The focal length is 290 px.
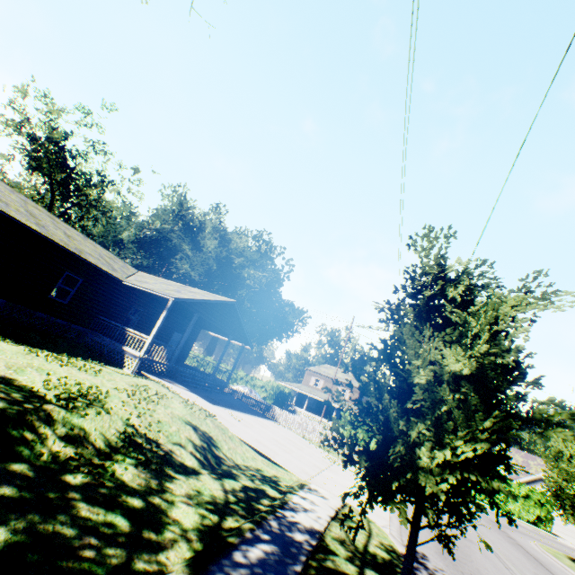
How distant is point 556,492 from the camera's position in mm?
17719

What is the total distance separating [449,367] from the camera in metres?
4.37

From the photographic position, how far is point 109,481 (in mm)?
5402

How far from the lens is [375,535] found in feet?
27.2

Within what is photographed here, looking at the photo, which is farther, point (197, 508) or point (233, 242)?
point (233, 242)

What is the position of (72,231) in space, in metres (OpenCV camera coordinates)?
(-14.24, -3.72, 19.03)

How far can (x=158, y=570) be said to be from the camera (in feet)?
12.9

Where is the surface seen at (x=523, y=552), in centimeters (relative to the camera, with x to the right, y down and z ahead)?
(1221, 1370, 1489)

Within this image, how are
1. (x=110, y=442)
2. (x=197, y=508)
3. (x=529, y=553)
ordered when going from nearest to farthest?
(x=197, y=508) < (x=110, y=442) < (x=529, y=553)

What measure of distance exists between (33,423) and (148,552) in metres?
3.38

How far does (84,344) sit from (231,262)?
54.3 m

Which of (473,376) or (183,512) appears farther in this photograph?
(183,512)

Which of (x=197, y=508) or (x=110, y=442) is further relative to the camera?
(x=110, y=442)

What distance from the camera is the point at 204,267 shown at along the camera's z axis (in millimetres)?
65188

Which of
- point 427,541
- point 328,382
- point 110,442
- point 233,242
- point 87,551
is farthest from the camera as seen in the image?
point 233,242

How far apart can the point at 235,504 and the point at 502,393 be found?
6212 mm

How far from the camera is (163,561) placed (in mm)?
4129

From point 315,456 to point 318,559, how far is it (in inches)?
465

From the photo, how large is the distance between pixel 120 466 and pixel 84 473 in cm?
95

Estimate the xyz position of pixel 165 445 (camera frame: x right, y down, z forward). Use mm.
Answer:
(-3303, 4278, 7801)

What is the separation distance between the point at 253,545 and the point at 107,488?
2851mm

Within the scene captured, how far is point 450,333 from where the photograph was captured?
5.20m

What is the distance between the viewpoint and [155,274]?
69688 millimetres
